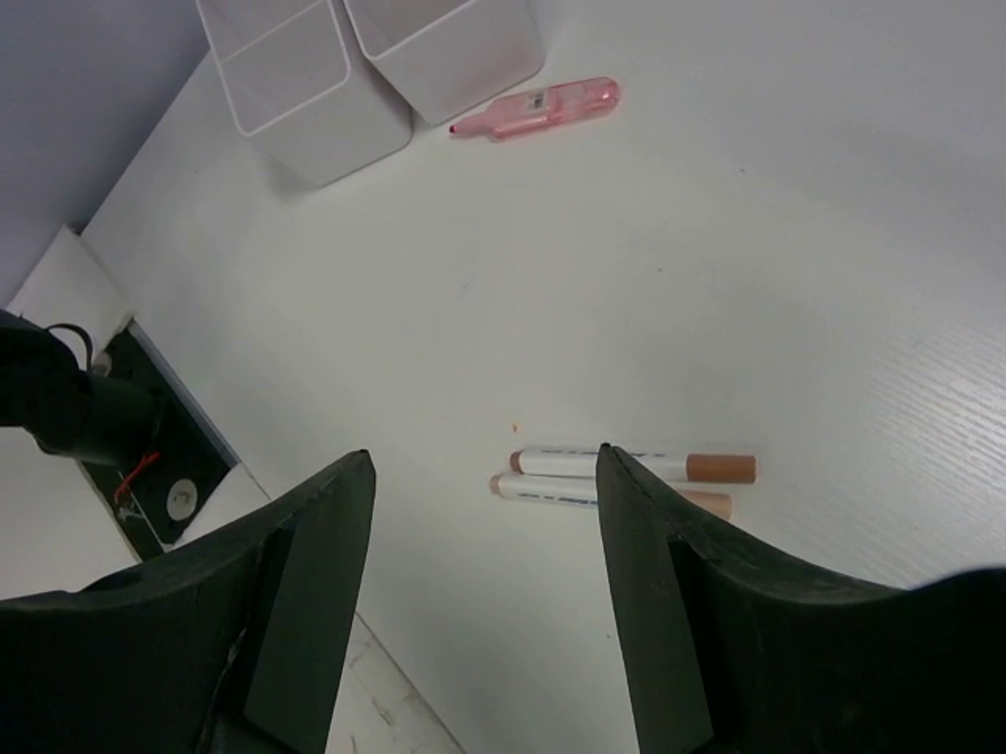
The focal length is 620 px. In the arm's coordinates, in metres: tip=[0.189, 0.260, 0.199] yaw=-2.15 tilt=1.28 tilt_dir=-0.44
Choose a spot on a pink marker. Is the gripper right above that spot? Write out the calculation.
Pink marker: at (522, 113)
Going straight down, the gripper lands at: (658, 540)
Gap right in the image ≈ -0.052 m
Gap up in the image ≈ 0.261 m
Image right, in the arm's axes = (cos(yaw), sin(yaw)) = (cos(-2.15), sin(-2.15)) = (-0.547, -0.837)
Image up, in the arm's axes = (-sin(yaw), cos(yaw)) = (0.837, -0.547)
Move = gap right · image right + gap up · image up = -0.052 · (-0.547, -0.837) + 0.261 · (0.837, -0.547) = (0.247, -0.099) m
Target = tip + move = (0.189, 0.260) + (0.247, -0.099) = (0.436, 0.161) m
Distance to move = √(0.247² + (-0.099)²) = 0.266 m
Lined up (within 0.02 m)? 0.266 ≥ 0.02, so no
